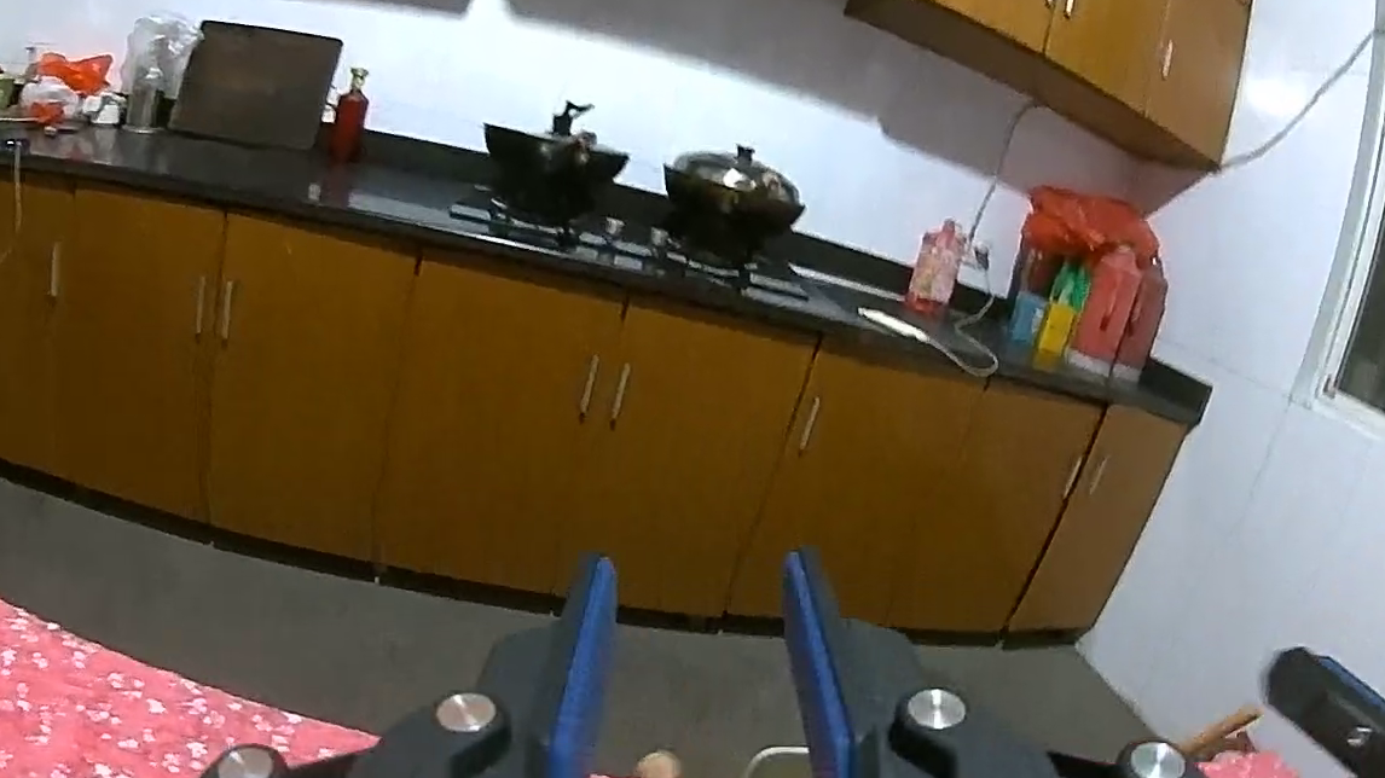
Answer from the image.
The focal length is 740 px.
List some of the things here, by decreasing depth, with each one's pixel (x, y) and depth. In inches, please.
red bottle: [931, 286], 75.3 in
red plastic bag: [1065, 222], 74.1 in
red bottle: [1142, 329], 71.7 in
red bottle: [1099, 331], 69.4 in
red bottle: [351, 109], 59.4 in
black pot with lid: [725, 207], 58.9 in
black cutting board: [258, 86], 56.9 in
gas stove: [613, 243], 54.9 in
black pot with lid: [561, 173], 54.2 in

